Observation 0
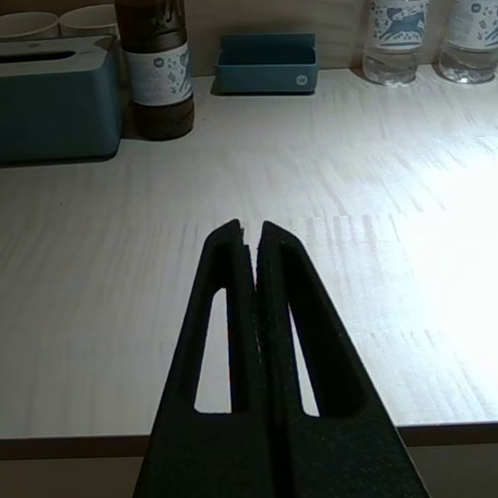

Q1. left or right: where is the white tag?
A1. left

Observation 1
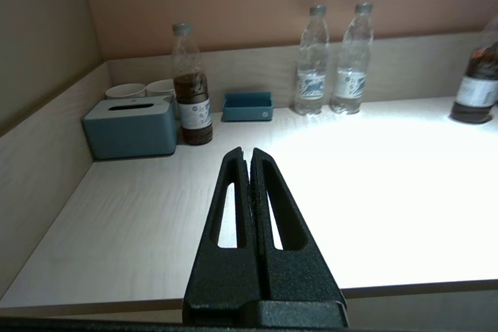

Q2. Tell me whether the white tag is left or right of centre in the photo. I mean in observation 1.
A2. right

